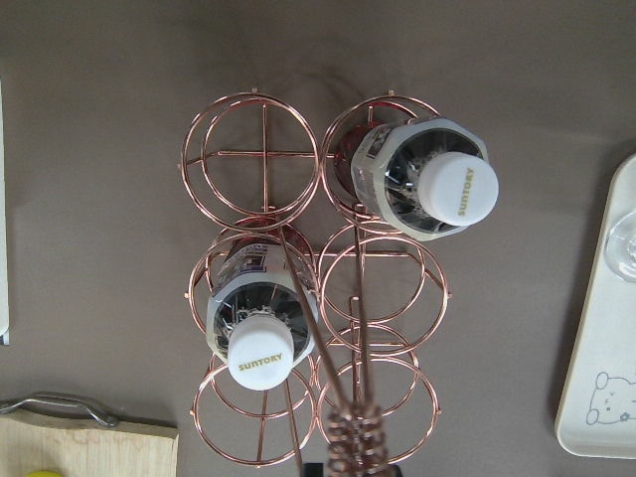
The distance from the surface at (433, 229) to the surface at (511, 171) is 212 mm.
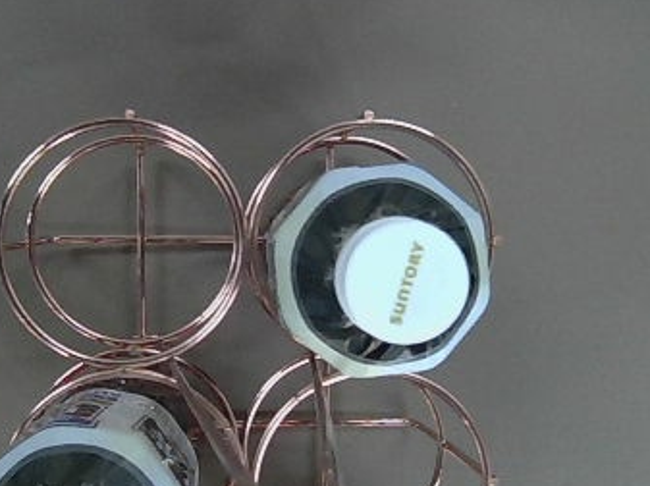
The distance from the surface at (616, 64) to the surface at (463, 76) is 73 mm.
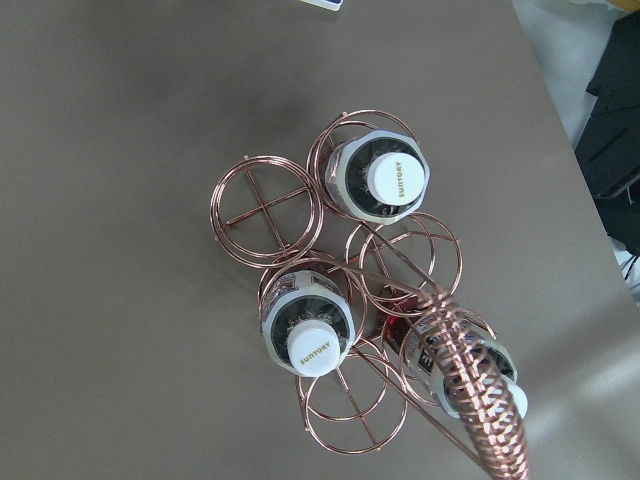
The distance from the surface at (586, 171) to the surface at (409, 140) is 350 mm.
